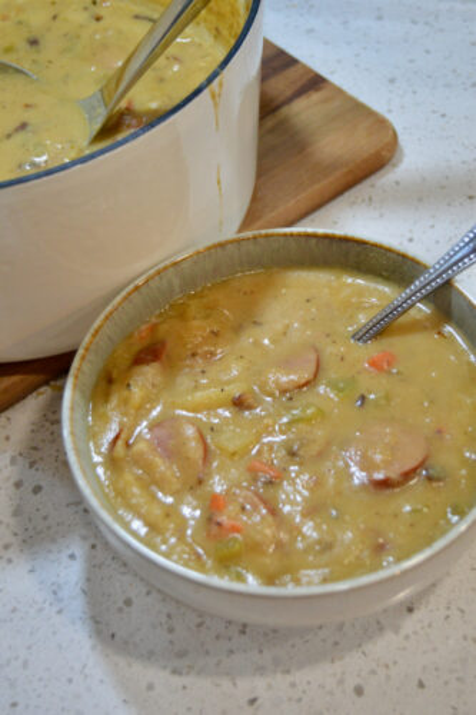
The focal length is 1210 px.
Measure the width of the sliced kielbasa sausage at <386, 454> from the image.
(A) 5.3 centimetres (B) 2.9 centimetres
B
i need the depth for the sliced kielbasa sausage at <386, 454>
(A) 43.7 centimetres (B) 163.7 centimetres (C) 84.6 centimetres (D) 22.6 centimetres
A
